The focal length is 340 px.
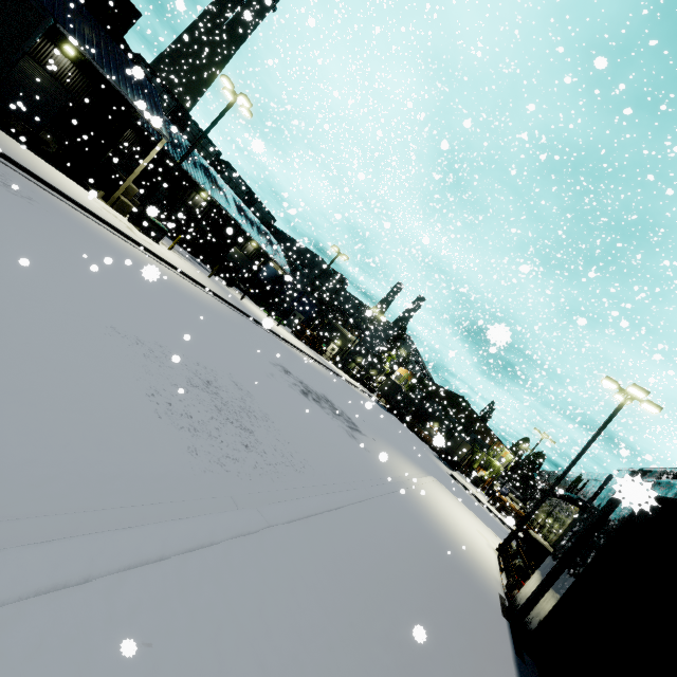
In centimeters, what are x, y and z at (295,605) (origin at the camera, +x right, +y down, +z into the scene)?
(-46, 288, 364)

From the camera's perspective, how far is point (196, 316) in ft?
42.9

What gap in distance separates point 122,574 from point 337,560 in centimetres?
329

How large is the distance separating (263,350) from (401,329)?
50.9 metres

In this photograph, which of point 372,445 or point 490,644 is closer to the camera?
point 490,644

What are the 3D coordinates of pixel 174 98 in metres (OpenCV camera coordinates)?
(-16.04, -23.36, 33.00)

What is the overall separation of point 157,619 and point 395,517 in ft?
24.1

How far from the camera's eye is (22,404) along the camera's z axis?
11.9 feet

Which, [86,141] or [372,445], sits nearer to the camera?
[372,445]

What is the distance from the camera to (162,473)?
4.30 meters

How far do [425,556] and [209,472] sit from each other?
229 inches

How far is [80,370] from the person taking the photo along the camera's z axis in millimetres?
4883

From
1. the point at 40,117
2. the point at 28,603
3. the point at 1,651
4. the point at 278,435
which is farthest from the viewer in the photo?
the point at 40,117

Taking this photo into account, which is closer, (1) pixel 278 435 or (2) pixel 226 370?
(1) pixel 278 435

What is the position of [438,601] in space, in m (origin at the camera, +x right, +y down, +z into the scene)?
(1.88, 4.96, 6.38)

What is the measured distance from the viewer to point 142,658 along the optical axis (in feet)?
7.32

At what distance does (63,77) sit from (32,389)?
27.7m

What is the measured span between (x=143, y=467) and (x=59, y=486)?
1.04m

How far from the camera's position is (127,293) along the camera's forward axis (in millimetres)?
9422

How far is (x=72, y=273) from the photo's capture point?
7785mm

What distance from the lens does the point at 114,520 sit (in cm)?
316

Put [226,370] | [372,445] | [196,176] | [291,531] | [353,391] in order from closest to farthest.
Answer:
[291,531] < [226,370] < [372,445] < [196,176] < [353,391]

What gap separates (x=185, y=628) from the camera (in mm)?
2602
